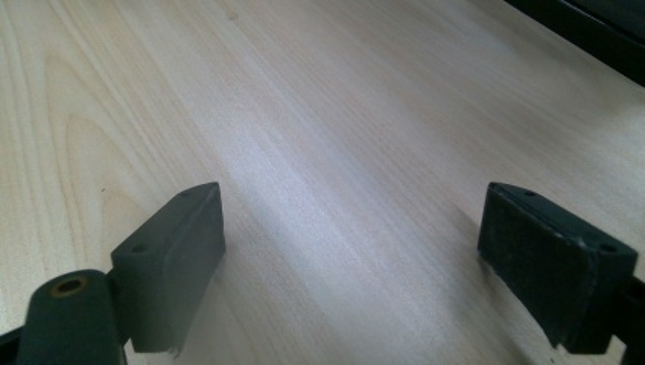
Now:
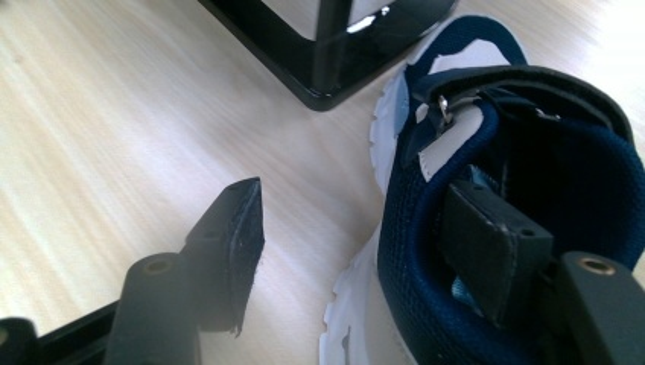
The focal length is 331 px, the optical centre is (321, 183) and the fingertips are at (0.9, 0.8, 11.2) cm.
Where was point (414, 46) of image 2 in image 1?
out of view
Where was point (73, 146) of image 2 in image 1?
[315, 121]
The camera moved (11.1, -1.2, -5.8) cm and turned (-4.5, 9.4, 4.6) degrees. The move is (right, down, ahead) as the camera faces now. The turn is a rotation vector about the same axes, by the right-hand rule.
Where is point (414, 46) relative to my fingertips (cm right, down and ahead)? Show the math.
In image 1: out of view, so can't triangulate
Estimated depth: about 22.8 cm
Right of the camera = (x - centre x) * depth / focal length = (414 - 321) * 22.8 / 331 = 6.4 cm
Down from the camera = (y - centre y) * depth / focal length = (46 - 183) * 22.8 / 331 = -9.4 cm
From the fingertips = (right, down, depth) - fingertips = (6.4, -9.4, 22.8) - (0.9, 0.8, 11.2) = (5.5, -10.2, 11.6) cm
Between the fingers? no
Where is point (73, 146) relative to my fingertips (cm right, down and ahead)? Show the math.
In image 1: (315, 121)
Lens distortion: small
With the camera's turn undone = (315, 121) rotated by (4.5, -9.4, -4.6) degrees = (253, 95)
Shift in x = 253 - 73 = 180 px
Pixels from centre = 253 - 321 = -68 px
Depth = (focal length * move right - pixels from centre * move ahead) / shift = (331 * 11.1 - (-68) * (-5.8)) / 180 = (3674.1 - 394.4) / 180 = 3279.7 / 180 = 18.2 cm
Right of the camera: about -13.8 cm
Down from the camera: about -2.0 cm
From the fingertips = (right, down, depth) - fingertips = (-13.8, -2.0, 18.2) - (0.9, 0.8, 11.2) = (-14.7, -2.8, 7.0) cm
Between the fingers? no
